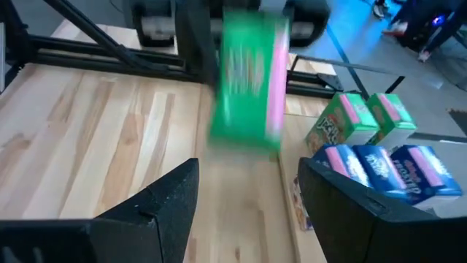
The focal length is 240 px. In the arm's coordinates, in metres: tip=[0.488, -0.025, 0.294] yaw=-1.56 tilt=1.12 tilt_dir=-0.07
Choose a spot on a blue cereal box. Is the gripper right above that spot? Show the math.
Blue cereal box: at (433, 188)
Where the gripper would land: below the image
Error right in the image ~ 0.254 m
Error up in the image ~ 0.078 m
Image right, in the arm's axes = (cos(yaw), sin(yaw)) = (cos(-1.56), sin(-1.56)) = (0.011, -1.000)
Image up, in the arm's axes = (-sin(yaw), cos(yaw)) = (1.000, 0.011)
Move = error right * image right + error up * image up = 0.254 * (0.011, -1.000) + 0.078 * (1.000, 0.011) = (0.081, -0.253) m
Goal = tip + move = (0.488, -0.025) + (0.081, -0.253) = (0.569, -0.278) m
Length of the move = sqrt(0.081**2 + (-0.253)**2) = 0.266 m
Lined up (within 0.02 m)? 0.266 >= 0.02, so no
